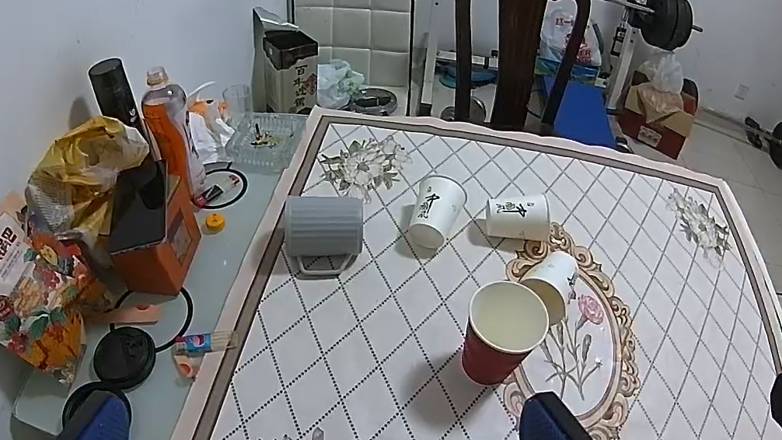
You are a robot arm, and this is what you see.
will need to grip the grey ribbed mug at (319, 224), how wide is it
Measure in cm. 10.2 cm.
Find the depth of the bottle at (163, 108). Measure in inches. 25.1 in.
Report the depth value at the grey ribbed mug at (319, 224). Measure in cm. 62.0 cm.
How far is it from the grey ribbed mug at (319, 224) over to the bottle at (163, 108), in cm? 28.1 cm.
